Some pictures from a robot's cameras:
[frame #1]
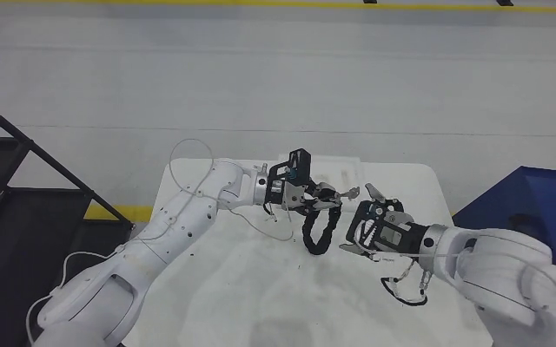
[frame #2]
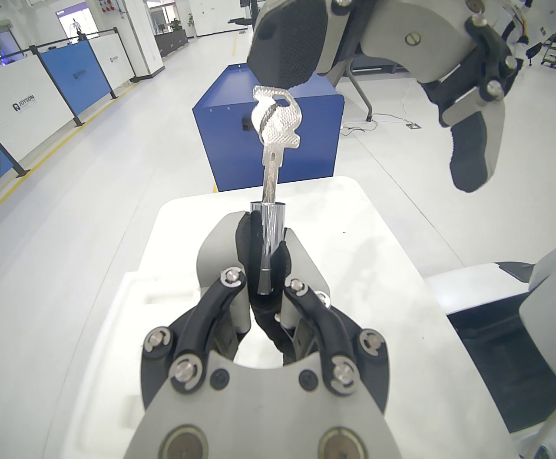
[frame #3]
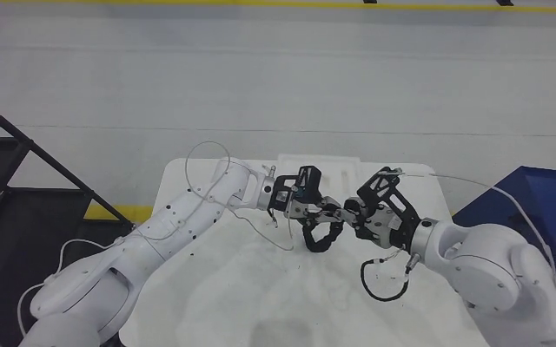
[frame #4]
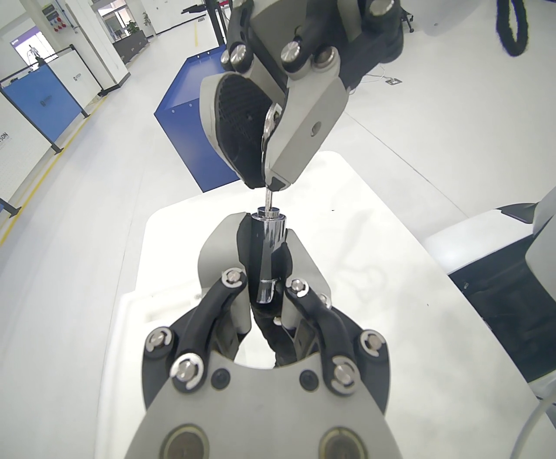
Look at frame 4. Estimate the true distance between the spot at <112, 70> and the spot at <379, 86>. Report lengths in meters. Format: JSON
{"answer_m": 5.76}

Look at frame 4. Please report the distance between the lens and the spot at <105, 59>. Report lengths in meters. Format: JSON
{"answer_m": 4.22}

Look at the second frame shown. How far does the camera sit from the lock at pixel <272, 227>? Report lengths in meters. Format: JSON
{"answer_m": 0.11}

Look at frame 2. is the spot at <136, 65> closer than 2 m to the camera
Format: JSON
{"answer": false}

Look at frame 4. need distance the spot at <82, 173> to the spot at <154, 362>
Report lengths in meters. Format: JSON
{"answer_m": 3.31}

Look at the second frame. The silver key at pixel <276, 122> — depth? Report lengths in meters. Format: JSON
{"answer_m": 0.11}

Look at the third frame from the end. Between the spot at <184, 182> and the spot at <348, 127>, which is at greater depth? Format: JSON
{"answer": "spot at <348, 127>"}

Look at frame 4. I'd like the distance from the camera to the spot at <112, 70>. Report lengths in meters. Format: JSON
{"answer_m": 4.45}

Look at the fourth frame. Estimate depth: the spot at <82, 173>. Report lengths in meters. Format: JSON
{"answer_m": 2.42}

